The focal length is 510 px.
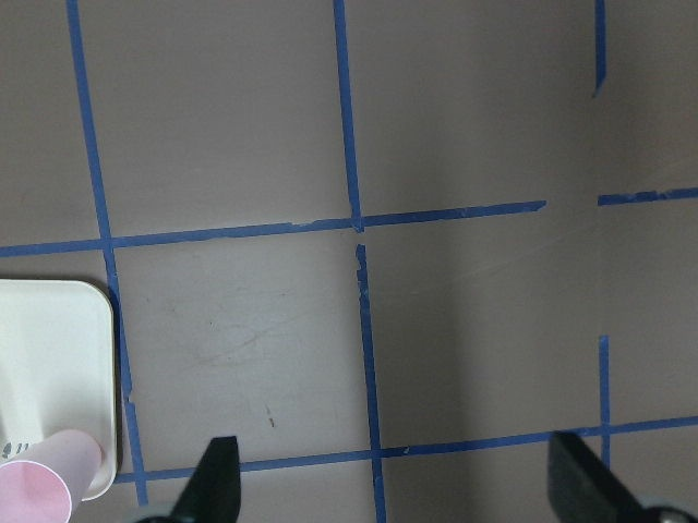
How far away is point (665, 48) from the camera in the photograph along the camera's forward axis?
47.9 cm

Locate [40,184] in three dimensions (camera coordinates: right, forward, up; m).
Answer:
(-0.296, 0.475, 0.072)

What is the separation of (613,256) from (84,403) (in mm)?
547

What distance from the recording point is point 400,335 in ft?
1.680

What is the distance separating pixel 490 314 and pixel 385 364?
0.117 m

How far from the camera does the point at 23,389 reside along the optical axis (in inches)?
19.75

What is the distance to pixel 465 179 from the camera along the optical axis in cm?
49.1

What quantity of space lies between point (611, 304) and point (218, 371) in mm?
402

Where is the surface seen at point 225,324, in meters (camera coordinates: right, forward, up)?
(-0.131, 0.503, -0.062)

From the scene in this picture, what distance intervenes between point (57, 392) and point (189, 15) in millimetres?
383

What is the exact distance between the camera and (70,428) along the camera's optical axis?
20.03 inches

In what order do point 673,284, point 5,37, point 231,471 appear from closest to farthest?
point 231,471 < point 5,37 < point 673,284

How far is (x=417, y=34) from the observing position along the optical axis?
468 millimetres

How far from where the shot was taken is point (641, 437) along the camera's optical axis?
540mm

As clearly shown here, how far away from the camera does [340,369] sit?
515 mm

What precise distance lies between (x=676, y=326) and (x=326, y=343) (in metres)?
0.360

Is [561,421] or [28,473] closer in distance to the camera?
[28,473]

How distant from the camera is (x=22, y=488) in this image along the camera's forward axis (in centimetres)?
44.3

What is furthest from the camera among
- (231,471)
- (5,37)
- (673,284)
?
(673,284)

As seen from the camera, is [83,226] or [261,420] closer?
[83,226]

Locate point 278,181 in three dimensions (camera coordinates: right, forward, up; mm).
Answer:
(-75, 484, 76)

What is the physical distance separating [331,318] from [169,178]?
0.204 meters
